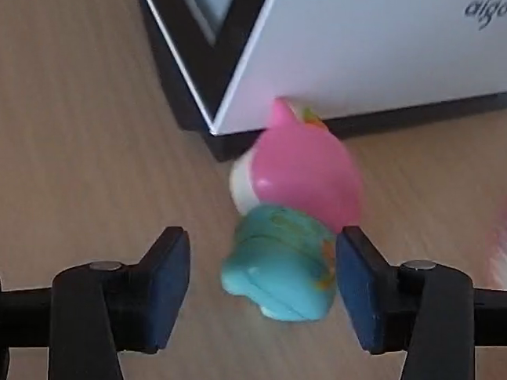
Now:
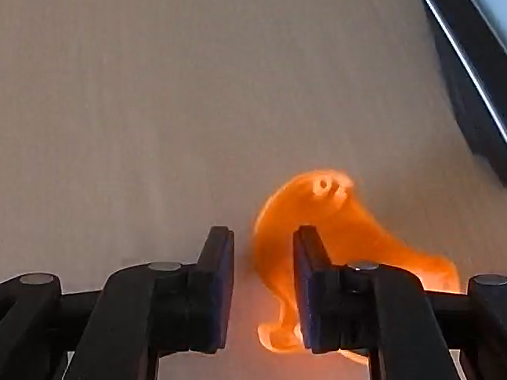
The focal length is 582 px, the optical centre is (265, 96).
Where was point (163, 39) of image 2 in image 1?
out of view
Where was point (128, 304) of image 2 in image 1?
on the gripper
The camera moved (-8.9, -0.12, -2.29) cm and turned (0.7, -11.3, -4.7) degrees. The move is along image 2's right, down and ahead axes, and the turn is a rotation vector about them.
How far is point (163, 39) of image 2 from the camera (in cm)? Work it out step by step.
Same point in image 1: out of view, so can't triangulate
Depth ≈ 24.3 cm
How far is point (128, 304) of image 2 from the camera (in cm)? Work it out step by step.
Same point in image 1: it moves with the camera, so can't triangulate
Depth ≈ 8.5 cm
